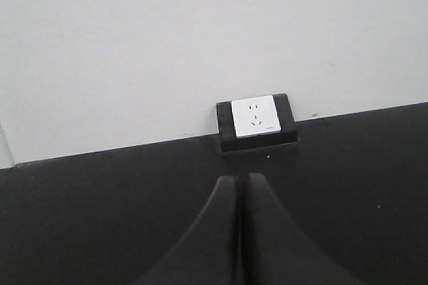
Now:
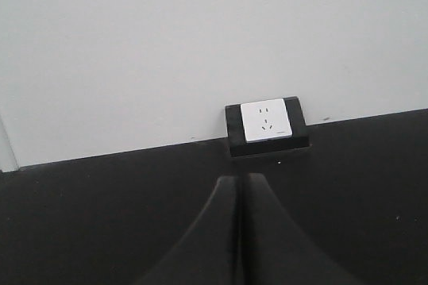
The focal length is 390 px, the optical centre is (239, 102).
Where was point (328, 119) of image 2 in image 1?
[316, 115]
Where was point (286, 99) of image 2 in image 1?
[275, 96]
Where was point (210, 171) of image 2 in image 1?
[201, 166]
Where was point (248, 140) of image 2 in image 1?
[238, 135]
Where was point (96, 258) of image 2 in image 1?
[92, 250]
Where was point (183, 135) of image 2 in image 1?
[176, 131]
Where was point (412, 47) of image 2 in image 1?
[396, 45]
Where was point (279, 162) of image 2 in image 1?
[268, 156]
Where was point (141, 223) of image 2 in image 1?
[135, 216]
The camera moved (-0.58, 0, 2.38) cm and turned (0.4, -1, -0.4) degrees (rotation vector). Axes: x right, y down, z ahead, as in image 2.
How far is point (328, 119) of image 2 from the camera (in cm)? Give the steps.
Match in image 1: (316, 115)
Lens distortion: small
Without the rotation = (316, 115) rotated by (-0.4, 1, 0.4) degrees = (323, 118)
Shift in x = 323 - 328 = -5 px, too small to triangulate
Depth ≈ 80.4 cm
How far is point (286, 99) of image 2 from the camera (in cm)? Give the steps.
Match in image 1: (275, 96)
Lens distortion: small
Without the rotation = (275, 96) rotated by (-0.4, 1, 0.4) degrees = (282, 99)
Shift in x = 282 - 286 = -4 px, too small to triangulate
Depth ≈ 76.3 cm
